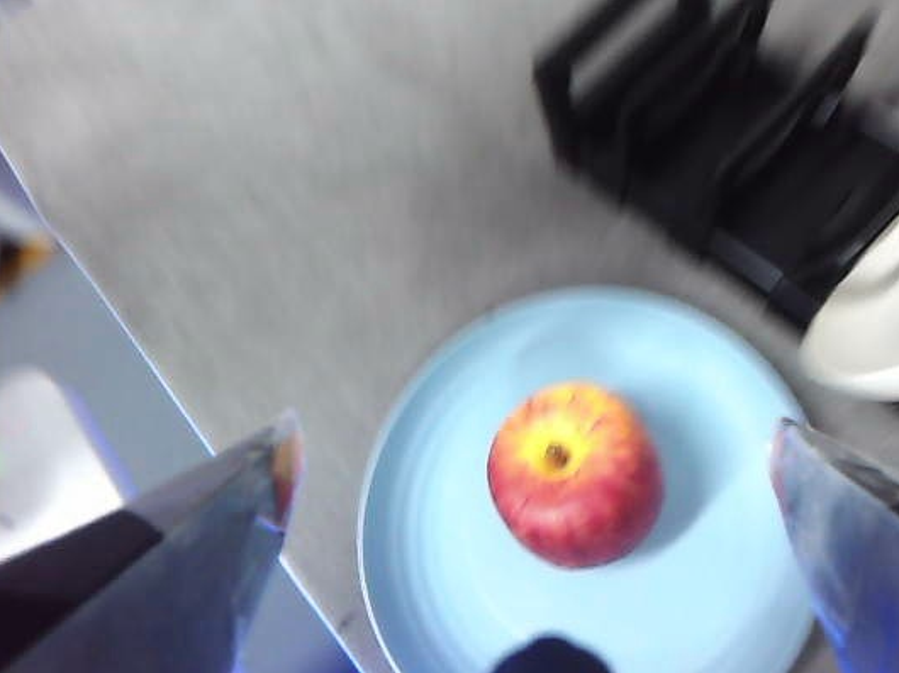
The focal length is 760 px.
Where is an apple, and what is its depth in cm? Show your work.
Pixel: (574, 473)
Endpoints: (534, 395), (616, 559)
Span in the image = √((616 − 534)² + (559 − 395)²) = 183 px
Physical span ≈ 7.0 cm
Distance from the camera = focal length × physical span ÷ span in the image = 760 × 7.0 ÷ 183 = 29.1 cm
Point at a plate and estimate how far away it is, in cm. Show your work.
Pixel: (714, 600)
Endpoints: (586, 287), (586, 648)
Span in the image = 648 − 287 = 361 px
Physical span ≈ 16.1 cm
Distance from the camera = focal length × physical span ÷ span in the image = 760 × 16.1 ÷ 361 = 33.9 cm
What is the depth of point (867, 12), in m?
0.439
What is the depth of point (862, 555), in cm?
10.4
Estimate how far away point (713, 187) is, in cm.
33.7
